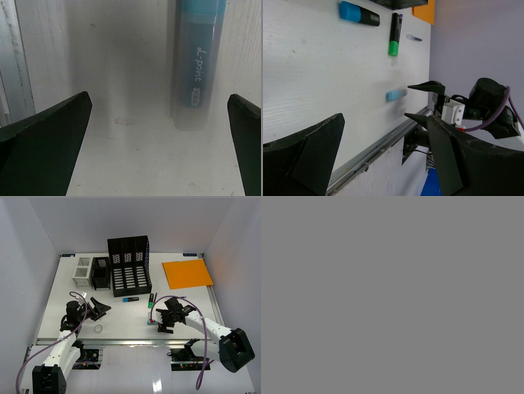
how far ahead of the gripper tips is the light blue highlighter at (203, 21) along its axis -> Around 2.8 cm.
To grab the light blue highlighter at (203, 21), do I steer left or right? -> Right.
